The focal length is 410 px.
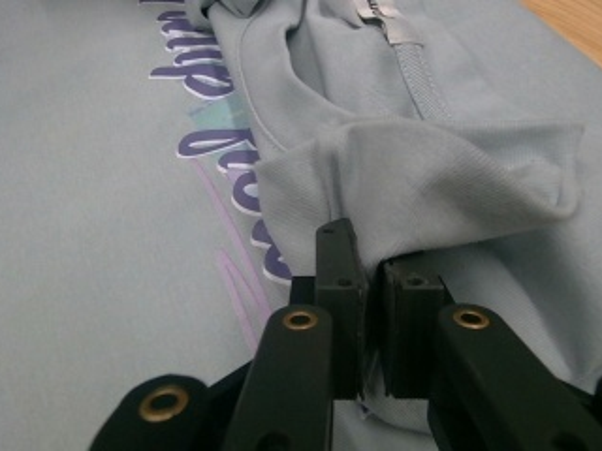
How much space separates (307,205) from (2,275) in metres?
0.111

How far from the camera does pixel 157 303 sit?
0.456 feet

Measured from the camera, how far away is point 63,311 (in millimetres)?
139

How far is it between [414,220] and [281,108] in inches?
2.72

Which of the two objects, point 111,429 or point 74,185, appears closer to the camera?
point 111,429

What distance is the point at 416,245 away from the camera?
3.55 inches

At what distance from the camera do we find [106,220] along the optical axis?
155mm

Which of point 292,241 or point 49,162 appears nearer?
point 292,241

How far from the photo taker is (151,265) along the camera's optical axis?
146 millimetres

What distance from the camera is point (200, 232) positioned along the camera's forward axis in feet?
0.473

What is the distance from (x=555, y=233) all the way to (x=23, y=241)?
171mm

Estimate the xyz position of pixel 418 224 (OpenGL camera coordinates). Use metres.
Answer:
(0.027, 0.000, -0.091)

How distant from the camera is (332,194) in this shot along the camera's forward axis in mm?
111

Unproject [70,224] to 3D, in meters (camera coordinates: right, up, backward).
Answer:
(-0.085, 0.000, -0.155)

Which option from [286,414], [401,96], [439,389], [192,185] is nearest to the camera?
[286,414]

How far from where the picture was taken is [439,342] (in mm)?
68

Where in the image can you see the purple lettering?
[226, 164]

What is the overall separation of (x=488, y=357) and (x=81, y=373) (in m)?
0.121
